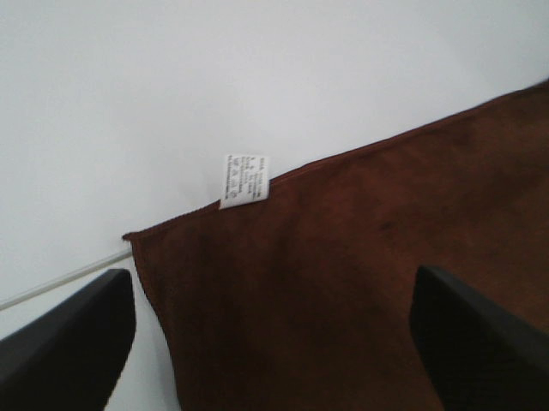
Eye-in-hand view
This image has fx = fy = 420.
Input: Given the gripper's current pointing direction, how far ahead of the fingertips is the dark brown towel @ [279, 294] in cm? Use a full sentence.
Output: The approach depth from the fingertips to the dark brown towel @ [279, 294] is about 9 cm.
